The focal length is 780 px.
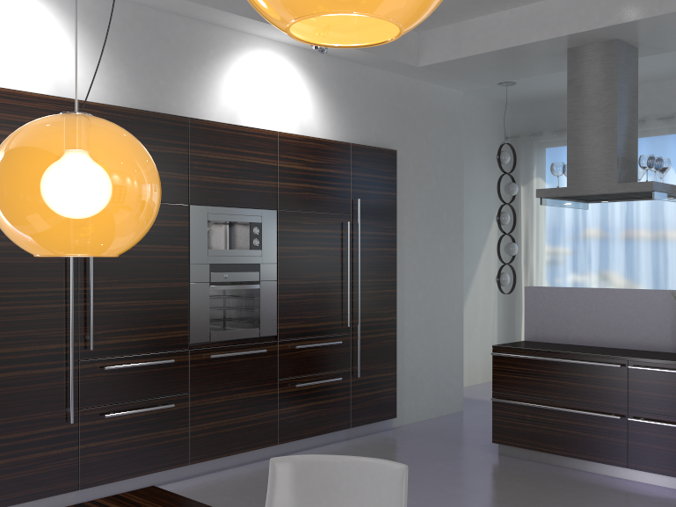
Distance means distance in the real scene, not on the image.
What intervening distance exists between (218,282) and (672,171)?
17.2 feet

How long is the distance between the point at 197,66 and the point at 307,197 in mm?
1316

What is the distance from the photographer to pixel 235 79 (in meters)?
5.77

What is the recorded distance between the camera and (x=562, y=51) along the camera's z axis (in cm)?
625

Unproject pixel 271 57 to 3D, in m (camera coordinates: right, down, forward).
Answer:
(-0.51, -1.50, 6.02)

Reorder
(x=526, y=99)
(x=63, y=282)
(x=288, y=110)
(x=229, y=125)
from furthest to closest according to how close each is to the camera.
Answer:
(x=526, y=99) > (x=288, y=110) > (x=229, y=125) > (x=63, y=282)

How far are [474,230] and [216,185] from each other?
15.0 feet

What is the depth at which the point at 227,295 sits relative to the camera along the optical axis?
18.5 ft

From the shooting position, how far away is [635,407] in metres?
5.20

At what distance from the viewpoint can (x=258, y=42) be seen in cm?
593

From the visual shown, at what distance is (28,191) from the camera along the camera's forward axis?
1.56m

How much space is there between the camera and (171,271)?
5.31 m

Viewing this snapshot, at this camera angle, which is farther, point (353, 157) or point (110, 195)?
point (353, 157)

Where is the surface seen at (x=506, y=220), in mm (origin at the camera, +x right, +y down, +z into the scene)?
(1874, -371, 8595)

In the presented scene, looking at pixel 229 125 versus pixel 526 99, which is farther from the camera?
pixel 526 99

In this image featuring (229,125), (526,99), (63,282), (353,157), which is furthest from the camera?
(526,99)

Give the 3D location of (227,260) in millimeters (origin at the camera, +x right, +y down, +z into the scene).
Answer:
(-794, 51, 5635)

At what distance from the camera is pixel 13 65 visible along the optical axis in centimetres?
463

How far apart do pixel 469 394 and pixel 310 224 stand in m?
3.50

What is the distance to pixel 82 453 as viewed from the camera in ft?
15.9

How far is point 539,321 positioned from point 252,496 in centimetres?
271

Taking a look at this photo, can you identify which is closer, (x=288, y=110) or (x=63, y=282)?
(x=63, y=282)

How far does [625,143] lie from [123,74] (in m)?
3.72
